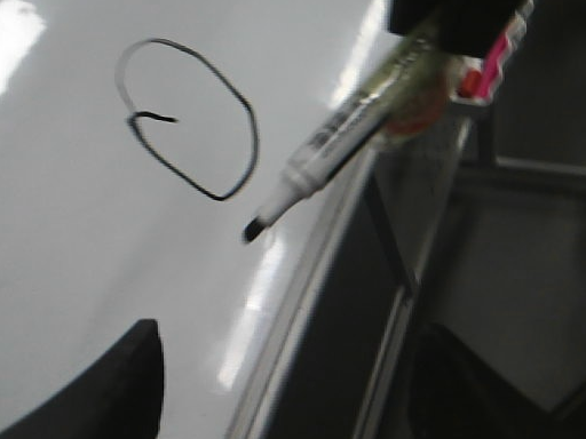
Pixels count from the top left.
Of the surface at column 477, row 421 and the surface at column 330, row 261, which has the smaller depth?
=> the surface at column 477, row 421
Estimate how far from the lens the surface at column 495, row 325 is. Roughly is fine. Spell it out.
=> one hundred six centimetres
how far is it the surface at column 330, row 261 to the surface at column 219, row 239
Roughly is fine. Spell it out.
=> seven centimetres
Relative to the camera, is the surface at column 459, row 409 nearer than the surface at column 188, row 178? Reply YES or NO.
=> YES
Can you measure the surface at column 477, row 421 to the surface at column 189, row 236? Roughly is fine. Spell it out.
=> twenty-four centimetres
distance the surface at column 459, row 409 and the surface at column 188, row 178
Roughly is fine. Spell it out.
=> twenty-five centimetres
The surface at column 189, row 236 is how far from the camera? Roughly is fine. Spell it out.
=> thirty-one centimetres
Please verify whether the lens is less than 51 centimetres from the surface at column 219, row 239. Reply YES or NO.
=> YES
